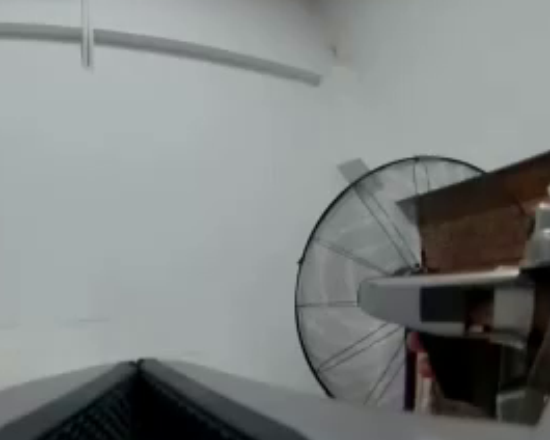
Q: How far back from the lens is pixel 281,229?
A: ~1.36 metres
Q: Estimate the distance between the camera and pixel 306,339.
A: ~0.93 metres
Q: Could you estimate how far pixel 401,127 is from the camera?
A: ~1.59 metres
